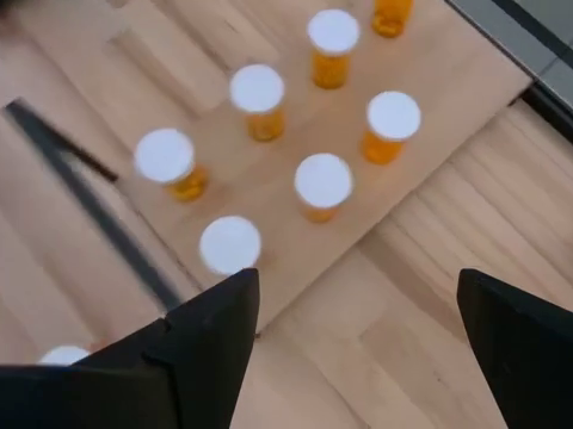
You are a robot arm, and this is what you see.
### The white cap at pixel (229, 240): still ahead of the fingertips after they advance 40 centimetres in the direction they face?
No

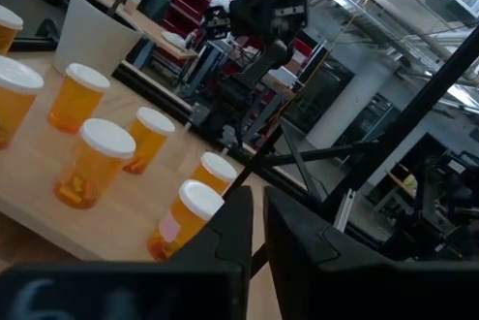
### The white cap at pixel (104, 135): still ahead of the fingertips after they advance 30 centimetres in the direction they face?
No

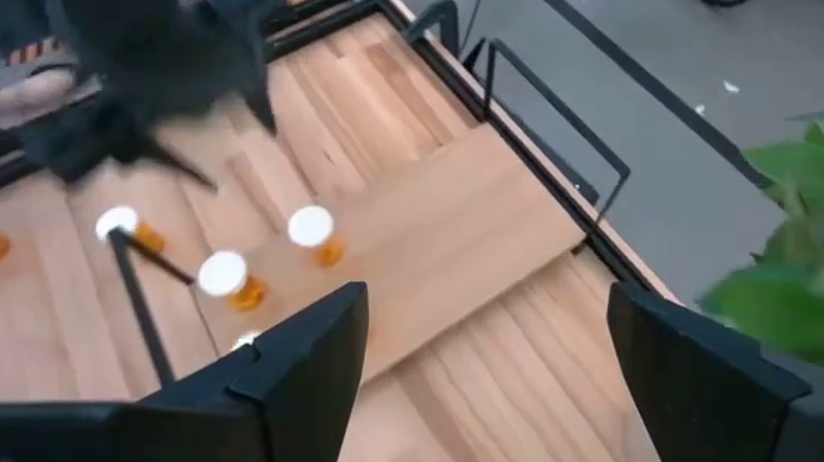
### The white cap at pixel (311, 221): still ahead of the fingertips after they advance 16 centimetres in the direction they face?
Yes

